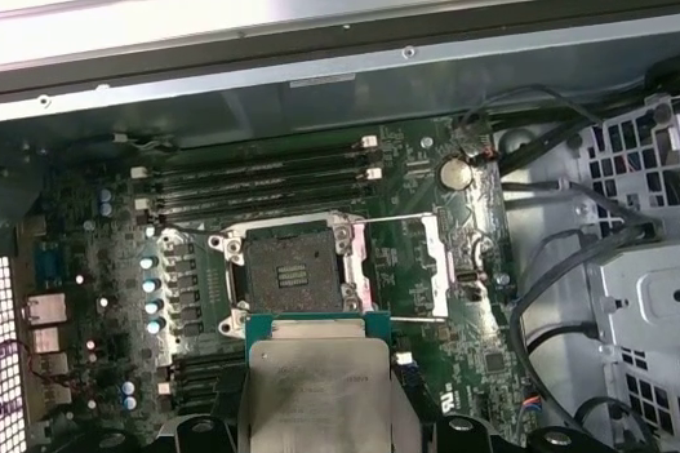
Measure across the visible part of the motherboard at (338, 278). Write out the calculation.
Real span ≈ 30.4 cm
Edge pixels: (35, 281), (513, 277)
Apparent span = √((513 − 35)² + (281 − 277)²) = 478 px
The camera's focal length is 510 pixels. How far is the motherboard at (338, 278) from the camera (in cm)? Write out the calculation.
Distance from the camera = focal length × real span / apparent span = 510 × 30.4 / 478 = 32.4 cm
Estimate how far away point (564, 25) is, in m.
0.189
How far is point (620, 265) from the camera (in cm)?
24.8
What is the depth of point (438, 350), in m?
0.326
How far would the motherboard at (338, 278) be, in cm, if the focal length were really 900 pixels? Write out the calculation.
Distance from the camera = focal length × real span / apparent span = 900 × 30.4 / 478 = 57.2 cm
